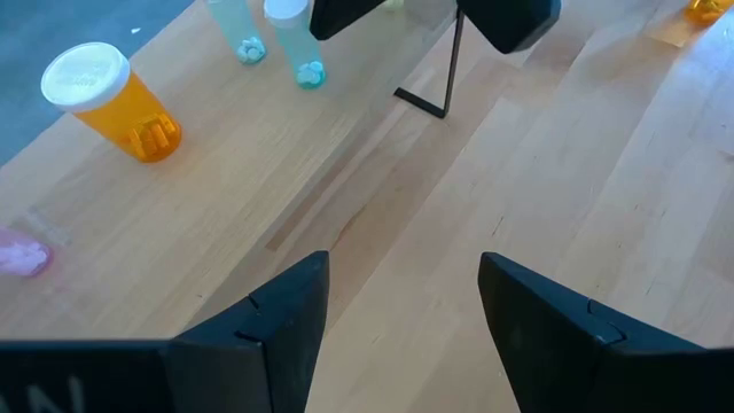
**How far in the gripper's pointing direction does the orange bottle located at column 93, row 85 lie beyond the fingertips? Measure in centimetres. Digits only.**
11.8

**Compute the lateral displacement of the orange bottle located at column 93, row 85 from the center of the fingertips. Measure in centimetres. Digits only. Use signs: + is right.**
-16.4

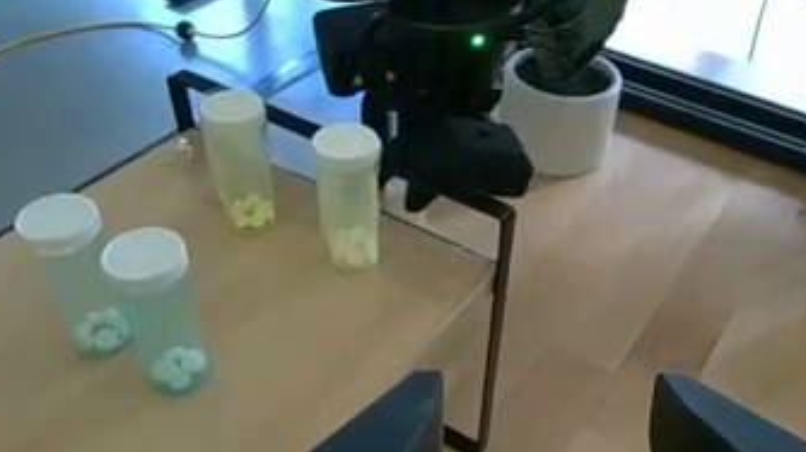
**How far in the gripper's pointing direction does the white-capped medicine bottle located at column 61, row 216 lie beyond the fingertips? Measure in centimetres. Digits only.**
16.9

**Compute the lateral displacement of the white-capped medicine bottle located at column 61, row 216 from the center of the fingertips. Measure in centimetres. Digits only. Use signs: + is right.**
-15.8

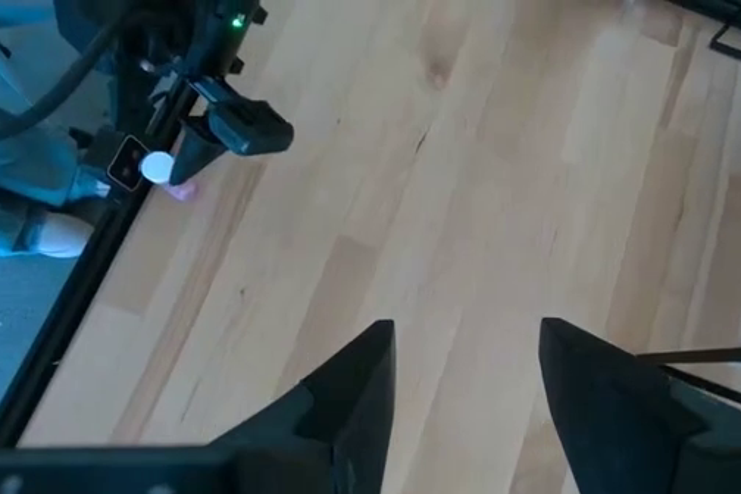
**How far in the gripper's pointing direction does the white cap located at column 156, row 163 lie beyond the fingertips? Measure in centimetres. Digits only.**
31.8

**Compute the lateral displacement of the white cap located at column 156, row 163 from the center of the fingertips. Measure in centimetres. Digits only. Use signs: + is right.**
-24.3

